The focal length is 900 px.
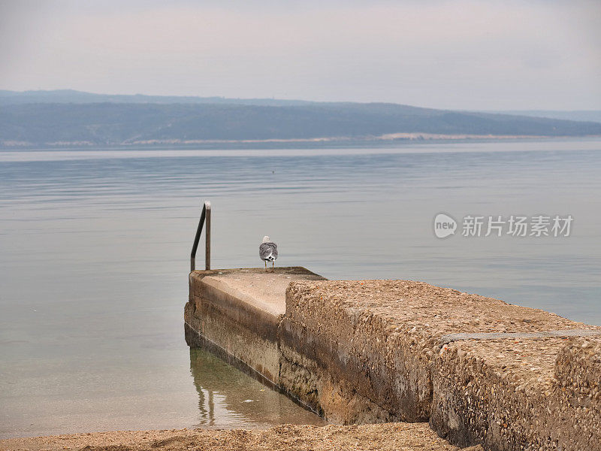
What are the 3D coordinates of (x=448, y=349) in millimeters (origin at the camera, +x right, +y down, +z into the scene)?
(910, 758, 5527)

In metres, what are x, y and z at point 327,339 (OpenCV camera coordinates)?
(0.23, 0.95, 7.48)

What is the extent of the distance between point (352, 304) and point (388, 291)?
2.98 ft

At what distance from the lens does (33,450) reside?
6.96m

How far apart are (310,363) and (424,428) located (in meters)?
2.36

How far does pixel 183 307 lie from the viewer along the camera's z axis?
15.0 m

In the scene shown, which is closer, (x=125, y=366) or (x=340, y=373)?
(x=340, y=373)

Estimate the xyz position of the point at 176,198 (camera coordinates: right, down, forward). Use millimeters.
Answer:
(-5366, -1158, 39125)

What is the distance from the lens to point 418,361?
583 cm

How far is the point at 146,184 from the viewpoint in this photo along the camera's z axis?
171 feet

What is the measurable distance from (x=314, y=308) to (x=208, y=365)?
3589 mm

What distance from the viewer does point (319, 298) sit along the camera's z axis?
7.65 meters

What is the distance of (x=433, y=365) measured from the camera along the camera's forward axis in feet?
18.5

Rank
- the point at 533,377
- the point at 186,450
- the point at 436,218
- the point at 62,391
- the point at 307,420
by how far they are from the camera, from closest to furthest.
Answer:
the point at 533,377 → the point at 186,450 → the point at 307,420 → the point at 62,391 → the point at 436,218

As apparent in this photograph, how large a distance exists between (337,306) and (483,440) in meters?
2.36

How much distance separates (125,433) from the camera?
7.91 m

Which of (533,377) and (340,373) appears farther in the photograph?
(340,373)

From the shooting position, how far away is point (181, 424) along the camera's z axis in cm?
877

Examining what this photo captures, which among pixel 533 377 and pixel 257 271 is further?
pixel 257 271

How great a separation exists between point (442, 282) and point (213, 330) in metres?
7.48

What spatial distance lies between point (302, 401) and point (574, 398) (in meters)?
4.38

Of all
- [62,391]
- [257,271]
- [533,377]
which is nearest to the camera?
[533,377]

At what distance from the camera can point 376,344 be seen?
648cm
